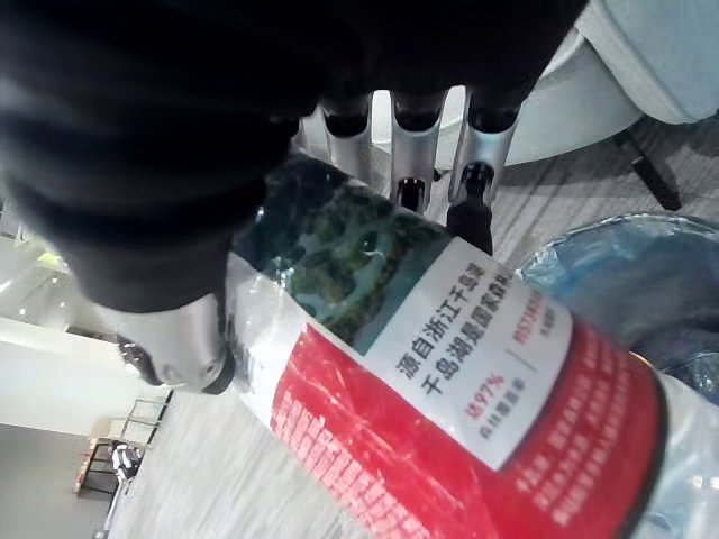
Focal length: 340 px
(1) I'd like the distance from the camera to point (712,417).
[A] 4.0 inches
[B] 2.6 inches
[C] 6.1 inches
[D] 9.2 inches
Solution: B
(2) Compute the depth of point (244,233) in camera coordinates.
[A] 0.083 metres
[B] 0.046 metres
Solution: A
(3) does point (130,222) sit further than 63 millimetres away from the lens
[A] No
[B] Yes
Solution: A
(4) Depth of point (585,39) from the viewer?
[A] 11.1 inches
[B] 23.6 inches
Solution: A
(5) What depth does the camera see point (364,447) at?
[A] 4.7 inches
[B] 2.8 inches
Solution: B
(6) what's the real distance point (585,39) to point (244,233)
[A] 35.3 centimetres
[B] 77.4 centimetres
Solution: A
